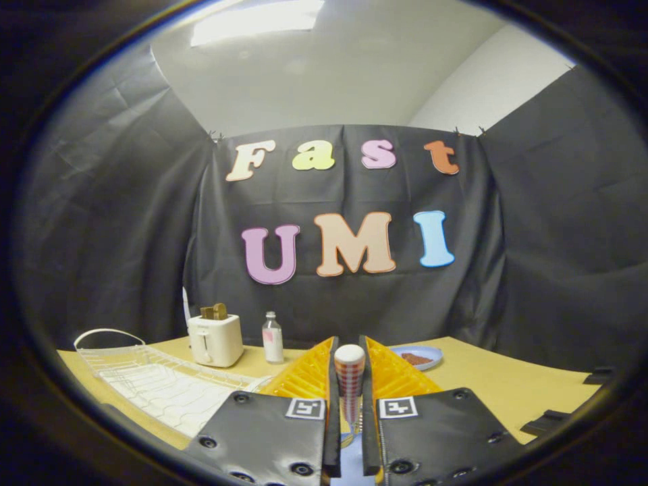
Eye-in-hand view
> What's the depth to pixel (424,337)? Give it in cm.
Somewhere near 82.6 centimeters.
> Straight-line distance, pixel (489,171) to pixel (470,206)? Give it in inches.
I get 13.3 inches.
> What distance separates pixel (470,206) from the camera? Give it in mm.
About 964 millimeters.
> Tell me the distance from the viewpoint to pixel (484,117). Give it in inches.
Somewhere near 41.0 inches.
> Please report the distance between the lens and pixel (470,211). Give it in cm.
Around 94.9 centimeters.
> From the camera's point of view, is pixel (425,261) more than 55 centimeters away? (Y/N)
Y
